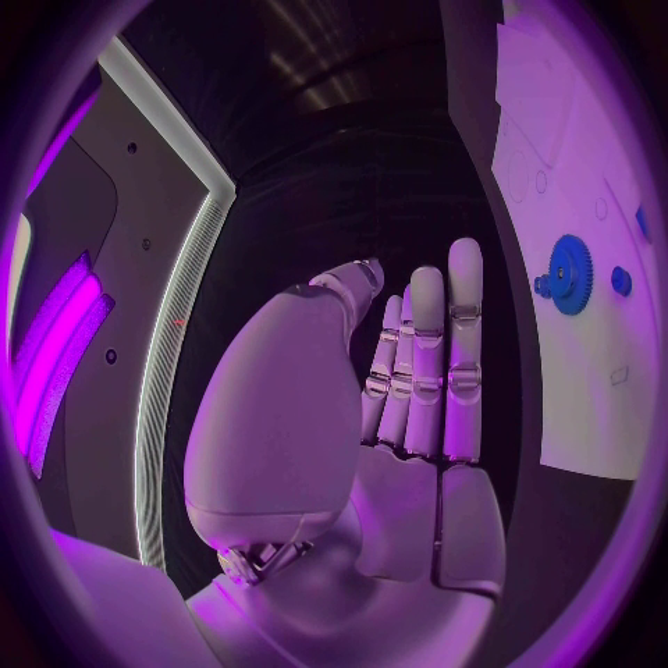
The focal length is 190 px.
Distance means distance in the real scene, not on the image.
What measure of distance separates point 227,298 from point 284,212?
0.537 m

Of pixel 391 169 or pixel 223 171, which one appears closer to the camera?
pixel 391 169

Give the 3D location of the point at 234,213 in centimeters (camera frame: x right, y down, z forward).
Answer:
(-84.8, -80.0, 130.8)

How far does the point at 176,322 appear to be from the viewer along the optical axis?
3.469 feet

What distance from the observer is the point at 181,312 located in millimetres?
1092

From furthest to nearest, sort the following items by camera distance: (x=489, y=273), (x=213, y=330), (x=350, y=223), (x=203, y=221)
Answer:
(x=203, y=221) > (x=213, y=330) > (x=350, y=223) > (x=489, y=273)

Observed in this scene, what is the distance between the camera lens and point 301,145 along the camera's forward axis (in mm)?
1160

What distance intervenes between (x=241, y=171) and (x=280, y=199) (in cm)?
81.7

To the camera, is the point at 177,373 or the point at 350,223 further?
the point at 177,373

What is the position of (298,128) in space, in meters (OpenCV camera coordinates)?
(-0.288, -1.231, 1.075)

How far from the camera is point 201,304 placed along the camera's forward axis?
112.3 centimetres

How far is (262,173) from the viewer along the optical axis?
1.329m

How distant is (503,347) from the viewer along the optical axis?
45.7cm

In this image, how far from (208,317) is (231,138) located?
4.334 feet

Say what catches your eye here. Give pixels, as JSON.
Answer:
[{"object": "blue gear", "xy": [568, 272]}]

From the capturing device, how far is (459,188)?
652 mm

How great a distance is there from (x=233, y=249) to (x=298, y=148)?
809mm

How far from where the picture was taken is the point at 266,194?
1.184 m
